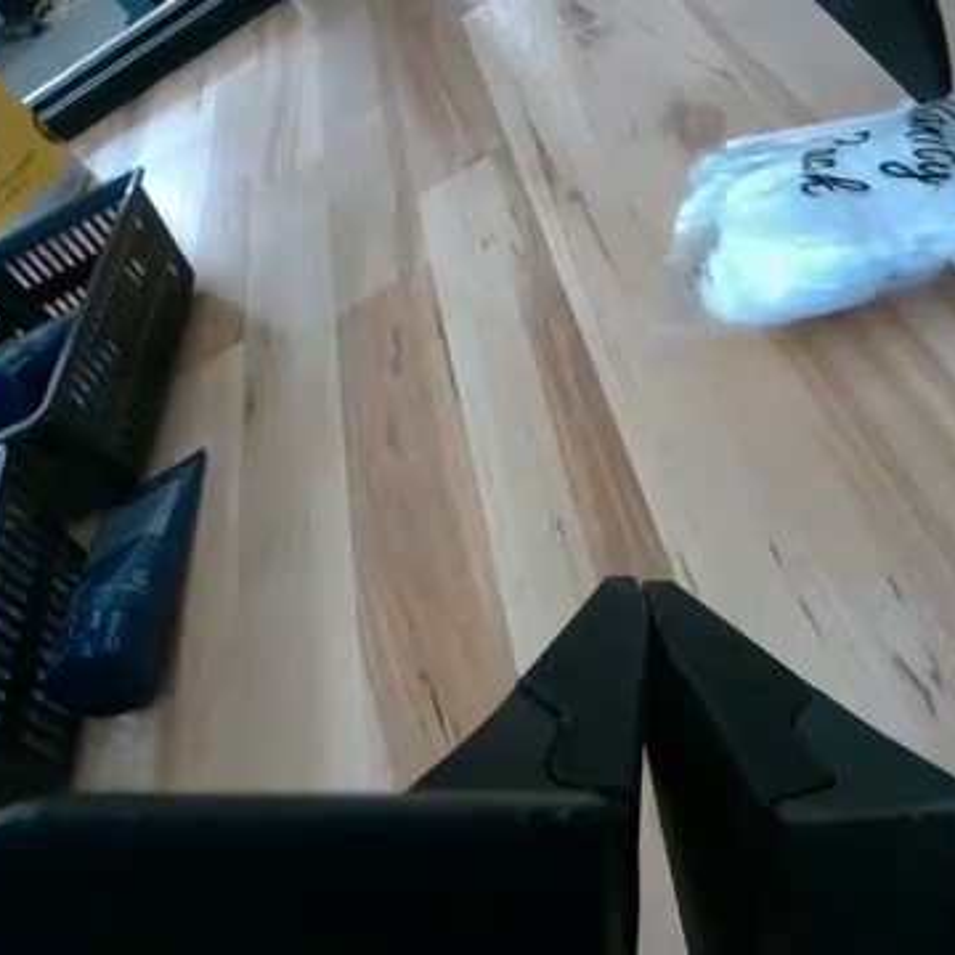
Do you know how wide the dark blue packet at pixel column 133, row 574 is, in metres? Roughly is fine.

Somewhere near 0.03 m.

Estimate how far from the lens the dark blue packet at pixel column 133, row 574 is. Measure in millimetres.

Roughly 270 mm from the viewpoint.

